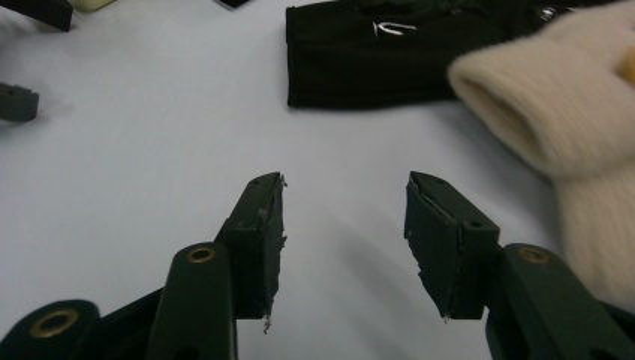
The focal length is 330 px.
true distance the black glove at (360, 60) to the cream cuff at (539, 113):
3.7 inches
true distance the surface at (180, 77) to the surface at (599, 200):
8.9 inches
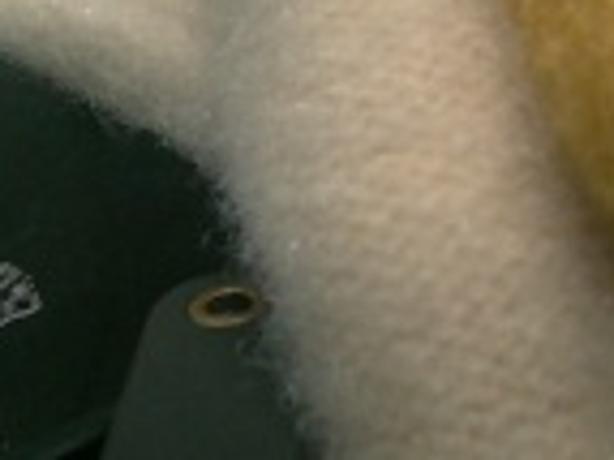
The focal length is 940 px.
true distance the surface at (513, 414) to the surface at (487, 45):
1.1 inches
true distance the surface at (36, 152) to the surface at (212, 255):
1.8 inches
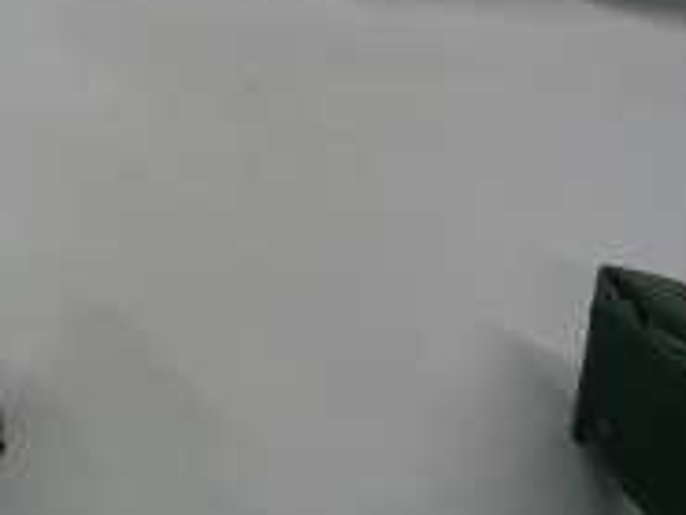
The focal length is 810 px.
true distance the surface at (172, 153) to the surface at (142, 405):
1.6 inches
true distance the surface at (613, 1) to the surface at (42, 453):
4.9 inches
